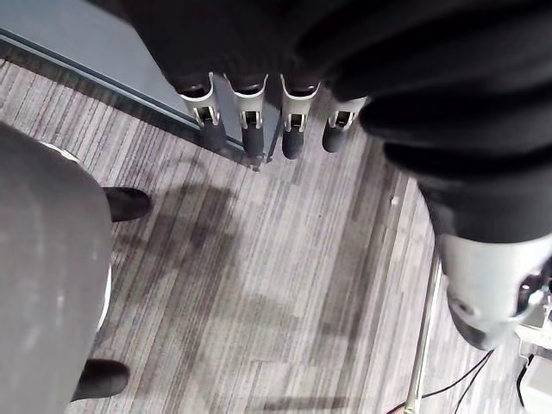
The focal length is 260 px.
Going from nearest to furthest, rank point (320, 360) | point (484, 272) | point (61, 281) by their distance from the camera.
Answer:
1. point (484, 272)
2. point (61, 281)
3. point (320, 360)

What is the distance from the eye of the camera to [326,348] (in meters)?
0.768

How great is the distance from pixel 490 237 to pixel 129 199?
57.0 cm

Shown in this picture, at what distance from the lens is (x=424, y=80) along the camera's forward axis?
5.5cm

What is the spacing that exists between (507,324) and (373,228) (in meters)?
0.783

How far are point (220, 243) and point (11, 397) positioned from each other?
20.43 inches

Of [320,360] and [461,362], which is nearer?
[320,360]

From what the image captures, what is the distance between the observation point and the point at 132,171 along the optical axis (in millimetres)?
551

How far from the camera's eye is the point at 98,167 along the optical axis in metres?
0.523

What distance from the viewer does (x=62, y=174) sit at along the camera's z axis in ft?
0.539

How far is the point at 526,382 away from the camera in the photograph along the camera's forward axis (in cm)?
128.5

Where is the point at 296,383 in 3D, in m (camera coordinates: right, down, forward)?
(0.030, 0.461, 0.722)

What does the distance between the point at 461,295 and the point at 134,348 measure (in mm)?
635

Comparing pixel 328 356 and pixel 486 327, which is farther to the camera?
pixel 328 356

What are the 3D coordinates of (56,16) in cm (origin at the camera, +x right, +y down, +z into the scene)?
(-34.9, -30.2, 39.2)

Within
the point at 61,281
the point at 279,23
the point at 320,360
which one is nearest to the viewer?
the point at 279,23

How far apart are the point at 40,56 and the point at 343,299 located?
2.792ft

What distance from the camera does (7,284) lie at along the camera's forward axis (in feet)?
0.381

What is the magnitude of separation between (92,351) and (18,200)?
0.537 m

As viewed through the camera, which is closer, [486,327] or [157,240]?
[486,327]

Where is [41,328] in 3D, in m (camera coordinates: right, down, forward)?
(-0.124, 0.058, 0.133)

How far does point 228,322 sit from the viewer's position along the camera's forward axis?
637 millimetres

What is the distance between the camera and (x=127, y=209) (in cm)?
50.6
